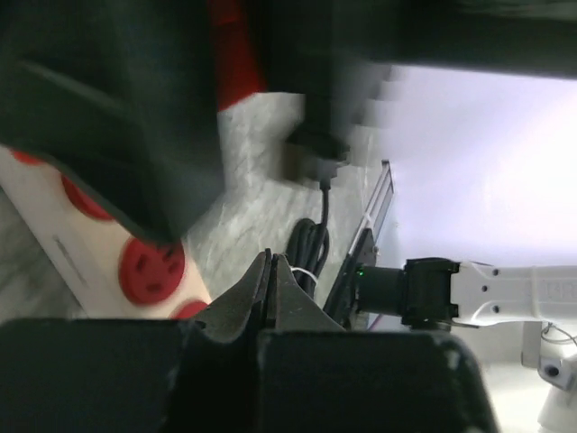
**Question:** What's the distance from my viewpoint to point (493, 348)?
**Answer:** 75.0cm

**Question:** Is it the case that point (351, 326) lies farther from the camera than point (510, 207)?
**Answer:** no

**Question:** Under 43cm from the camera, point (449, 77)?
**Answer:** no

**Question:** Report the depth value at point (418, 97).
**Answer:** 58.8cm

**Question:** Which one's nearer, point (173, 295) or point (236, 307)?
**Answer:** point (236, 307)

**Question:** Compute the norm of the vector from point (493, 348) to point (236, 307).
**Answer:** 84.3cm

